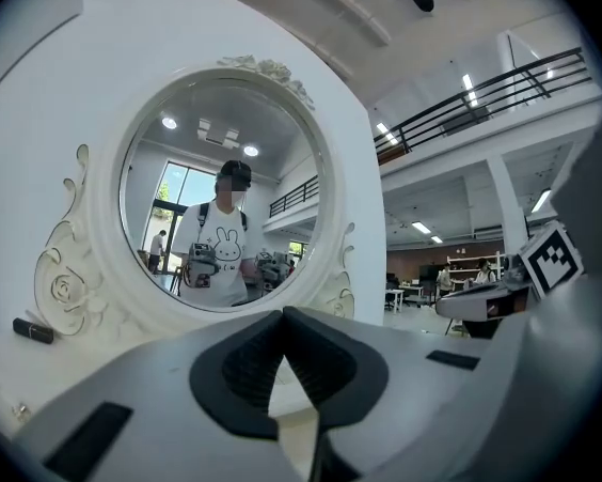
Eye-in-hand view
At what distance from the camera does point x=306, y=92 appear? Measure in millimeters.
About 363 millimeters
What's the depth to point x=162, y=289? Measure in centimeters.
About 19.8 centimeters
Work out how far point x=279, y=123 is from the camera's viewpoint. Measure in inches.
About 14.5 inches
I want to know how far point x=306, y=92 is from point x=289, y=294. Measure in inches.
About 21.4 inches
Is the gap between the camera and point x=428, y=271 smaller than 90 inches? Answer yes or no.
No
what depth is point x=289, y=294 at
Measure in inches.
About 11.8 inches
